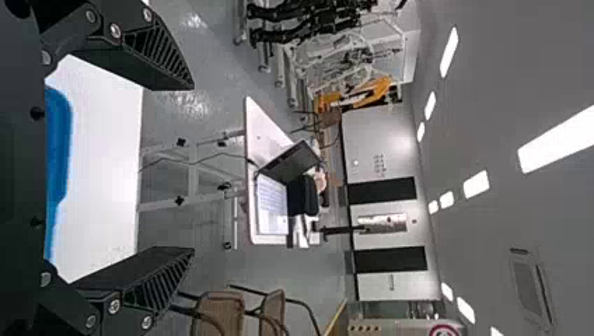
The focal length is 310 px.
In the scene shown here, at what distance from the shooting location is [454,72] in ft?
17.534

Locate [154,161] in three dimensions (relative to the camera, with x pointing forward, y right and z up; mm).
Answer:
(1669, -809, 27)

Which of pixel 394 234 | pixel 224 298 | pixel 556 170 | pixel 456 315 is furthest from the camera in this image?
pixel 394 234

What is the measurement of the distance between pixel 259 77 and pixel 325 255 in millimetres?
4022

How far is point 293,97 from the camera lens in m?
4.614

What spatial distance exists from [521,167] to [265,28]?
328.0 centimetres

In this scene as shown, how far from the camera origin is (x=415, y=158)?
9.676 meters

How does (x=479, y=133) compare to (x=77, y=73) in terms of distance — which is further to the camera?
(x=479, y=133)

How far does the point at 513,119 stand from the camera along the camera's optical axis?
11.178ft

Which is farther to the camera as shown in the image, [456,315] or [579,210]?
[456,315]

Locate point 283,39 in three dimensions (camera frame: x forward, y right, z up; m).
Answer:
(3.300, -0.197, 1.380)

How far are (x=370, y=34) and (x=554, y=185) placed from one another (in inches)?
182.67

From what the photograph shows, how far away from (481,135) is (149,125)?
4.460 metres

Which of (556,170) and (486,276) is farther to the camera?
(486,276)

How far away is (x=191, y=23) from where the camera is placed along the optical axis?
225.2 centimetres

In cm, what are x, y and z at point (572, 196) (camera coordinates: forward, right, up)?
(252.5, 226.3, -25.3)

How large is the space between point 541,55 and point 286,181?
2.780 meters

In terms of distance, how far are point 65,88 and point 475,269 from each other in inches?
252.64

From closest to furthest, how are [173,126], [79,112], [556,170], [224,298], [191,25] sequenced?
[79,112], [224,298], [173,126], [191,25], [556,170]

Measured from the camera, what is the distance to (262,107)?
3509 millimetres

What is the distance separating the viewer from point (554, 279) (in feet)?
9.678

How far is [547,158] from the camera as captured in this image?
273.5cm

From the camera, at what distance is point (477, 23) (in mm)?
4100
